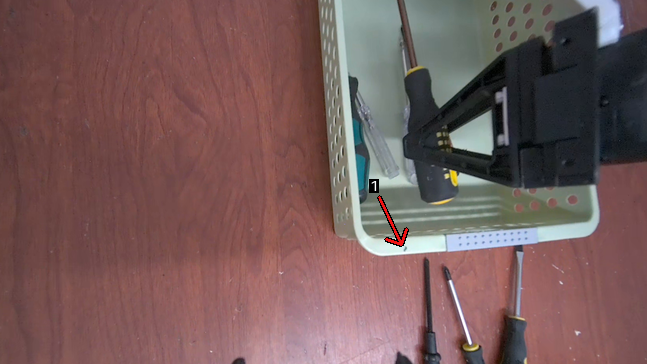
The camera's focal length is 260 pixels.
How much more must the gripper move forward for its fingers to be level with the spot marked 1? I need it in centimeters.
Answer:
8.1 cm
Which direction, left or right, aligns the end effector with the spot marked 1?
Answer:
right
